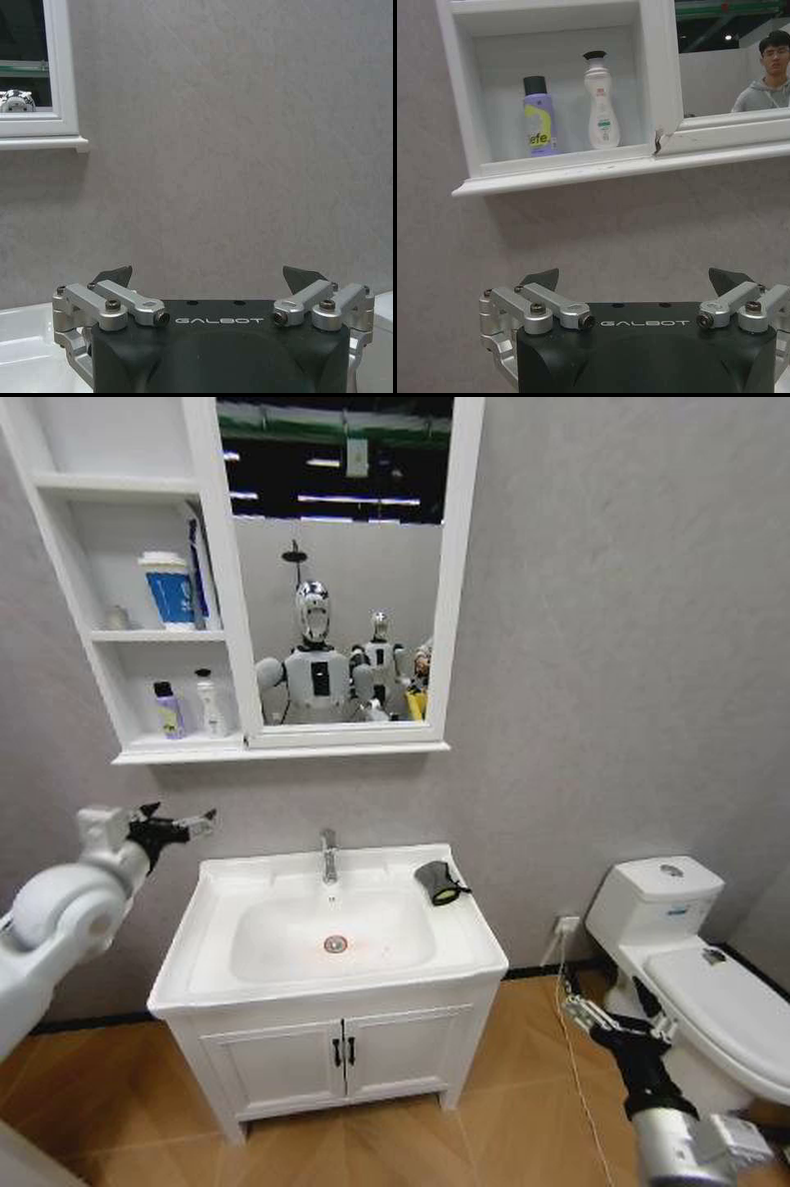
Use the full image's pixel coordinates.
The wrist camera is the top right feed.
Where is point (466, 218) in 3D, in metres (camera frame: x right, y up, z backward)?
(-0.084, -0.015, -0.218)

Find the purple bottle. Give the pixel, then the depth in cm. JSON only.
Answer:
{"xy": [541, 116], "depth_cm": 18.9}

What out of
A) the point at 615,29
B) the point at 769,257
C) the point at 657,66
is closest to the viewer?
the point at 657,66

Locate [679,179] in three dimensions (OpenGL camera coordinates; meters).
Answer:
(0.059, 0.012, -0.217)

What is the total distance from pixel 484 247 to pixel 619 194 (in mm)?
97

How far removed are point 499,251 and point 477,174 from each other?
0.206 feet

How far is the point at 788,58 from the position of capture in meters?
0.20

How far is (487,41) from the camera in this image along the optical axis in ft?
0.65

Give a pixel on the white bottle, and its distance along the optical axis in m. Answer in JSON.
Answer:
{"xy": [602, 102], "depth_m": 0.188}

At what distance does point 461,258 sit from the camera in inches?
8.74

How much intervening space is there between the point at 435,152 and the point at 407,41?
6.8 cm

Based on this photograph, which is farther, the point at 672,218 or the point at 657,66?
the point at 672,218

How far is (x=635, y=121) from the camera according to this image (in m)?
0.21

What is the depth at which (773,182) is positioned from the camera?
22.2 cm

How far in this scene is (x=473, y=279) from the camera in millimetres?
224

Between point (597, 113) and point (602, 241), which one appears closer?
point (597, 113)

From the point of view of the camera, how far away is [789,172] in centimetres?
22.1

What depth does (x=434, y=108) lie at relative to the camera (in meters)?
0.21

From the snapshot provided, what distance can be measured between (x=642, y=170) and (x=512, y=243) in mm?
104
